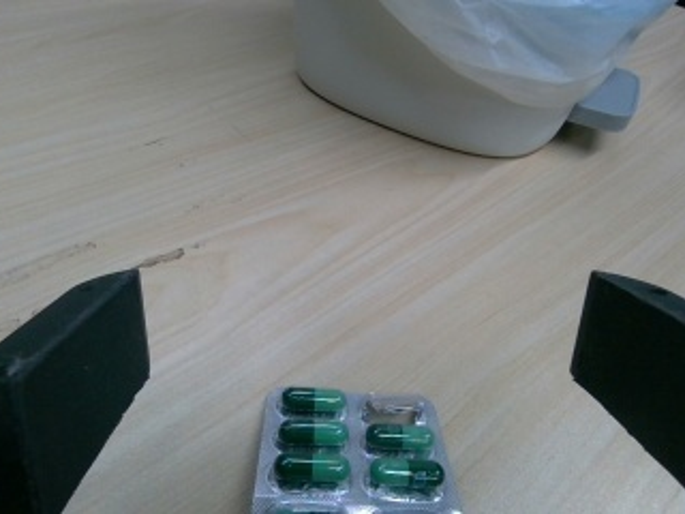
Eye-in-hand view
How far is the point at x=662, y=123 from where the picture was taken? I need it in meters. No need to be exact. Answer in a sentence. The point at x=662, y=123 sits about 0.33 m away.
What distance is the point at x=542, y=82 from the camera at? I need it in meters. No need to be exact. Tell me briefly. Around 0.22 m.
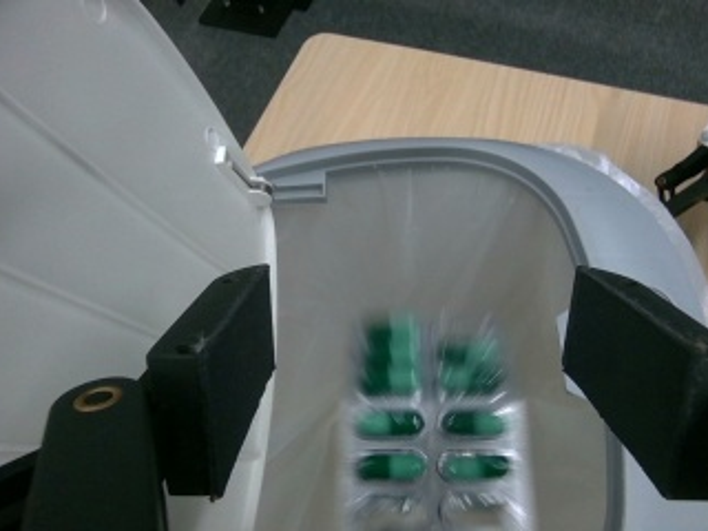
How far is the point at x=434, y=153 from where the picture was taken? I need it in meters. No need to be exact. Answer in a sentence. The point at x=434, y=153 sits about 0.20 m away.
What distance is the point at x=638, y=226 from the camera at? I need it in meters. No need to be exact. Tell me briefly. Around 0.17 m.
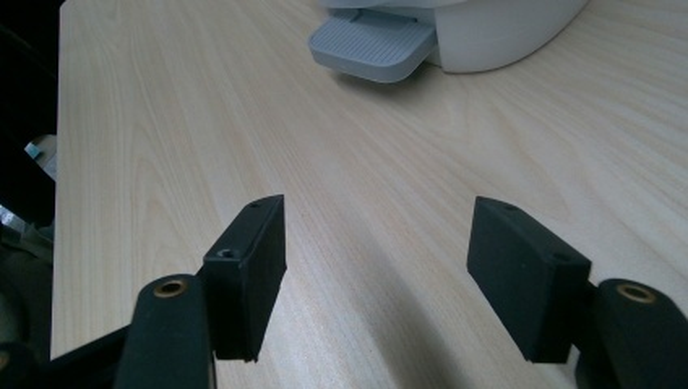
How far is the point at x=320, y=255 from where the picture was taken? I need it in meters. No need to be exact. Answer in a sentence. The point at x=320, y=255 sits about 0.16 m away.
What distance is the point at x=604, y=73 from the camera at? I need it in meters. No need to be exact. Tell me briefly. Around 0.17 m.
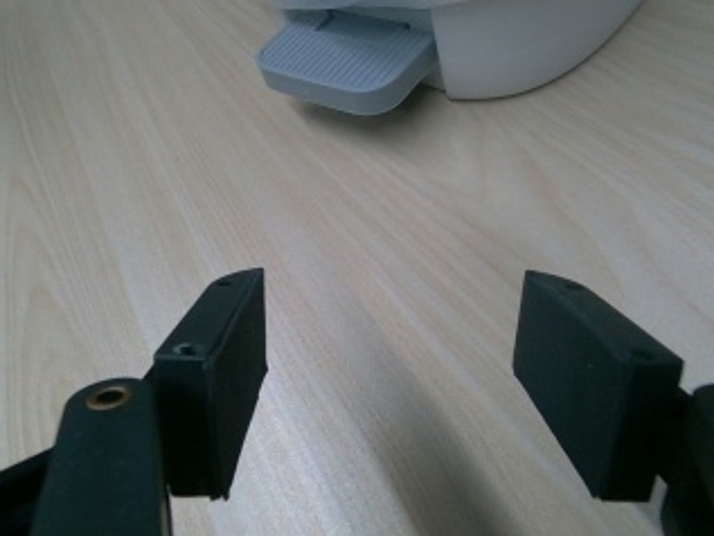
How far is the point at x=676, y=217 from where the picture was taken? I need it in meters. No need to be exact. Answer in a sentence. The point at x=676, y=217 sits about 0.15 m away.
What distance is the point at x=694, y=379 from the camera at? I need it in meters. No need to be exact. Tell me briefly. Around 0.13 m.
